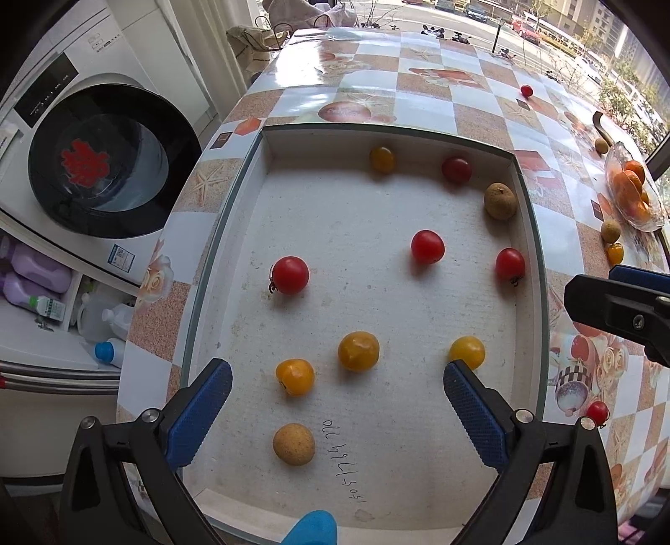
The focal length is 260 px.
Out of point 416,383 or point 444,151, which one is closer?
point 416,383

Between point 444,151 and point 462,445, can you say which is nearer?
point 462,445

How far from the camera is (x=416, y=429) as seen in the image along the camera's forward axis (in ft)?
0.44

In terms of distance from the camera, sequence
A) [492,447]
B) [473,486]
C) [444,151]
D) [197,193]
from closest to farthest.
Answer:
[492,447] → [473,486] → [444,151] → [197,193]

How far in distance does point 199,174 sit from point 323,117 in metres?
0.14

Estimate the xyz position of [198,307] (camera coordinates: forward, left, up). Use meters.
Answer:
(0.139, 0.084, -0.012)

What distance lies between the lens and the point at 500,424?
0.198 feet

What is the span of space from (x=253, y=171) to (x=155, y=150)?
64.9cm

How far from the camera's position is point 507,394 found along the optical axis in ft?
0.45

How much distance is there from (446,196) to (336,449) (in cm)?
19.4

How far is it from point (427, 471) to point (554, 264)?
0.19m

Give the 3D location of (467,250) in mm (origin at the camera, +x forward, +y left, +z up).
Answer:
(166, -92, 26)

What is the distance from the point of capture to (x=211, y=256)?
14.8 centimetres

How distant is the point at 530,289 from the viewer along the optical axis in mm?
137

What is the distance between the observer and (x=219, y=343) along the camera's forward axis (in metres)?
0.16

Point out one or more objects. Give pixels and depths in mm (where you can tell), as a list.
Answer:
- washing machine (96,175)
- yellow tomato (359,351): 134 mm
- shallow white tray (528,234): 140 mm

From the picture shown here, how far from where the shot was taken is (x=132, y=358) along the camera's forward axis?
0.17 meters

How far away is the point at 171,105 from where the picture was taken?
303mm
